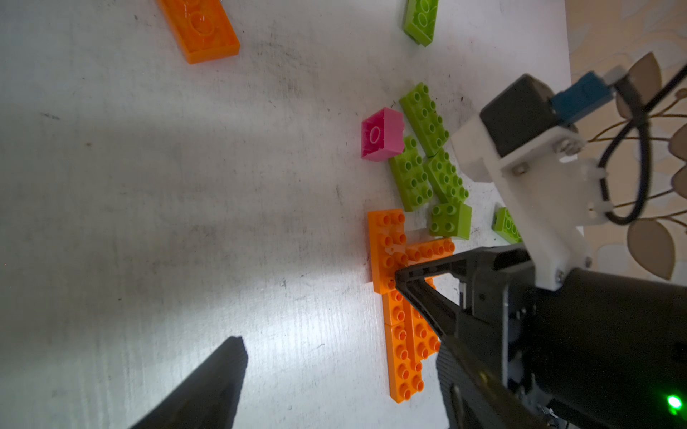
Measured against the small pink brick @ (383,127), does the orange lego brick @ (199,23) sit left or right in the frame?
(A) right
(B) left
(B)
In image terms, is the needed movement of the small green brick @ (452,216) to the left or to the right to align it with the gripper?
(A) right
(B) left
(B)
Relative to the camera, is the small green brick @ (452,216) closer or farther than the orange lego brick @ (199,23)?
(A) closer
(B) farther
(B)
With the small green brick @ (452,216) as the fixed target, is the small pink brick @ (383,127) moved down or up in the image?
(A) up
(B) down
(B)
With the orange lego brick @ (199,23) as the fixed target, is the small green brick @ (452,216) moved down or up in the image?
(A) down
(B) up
(B)
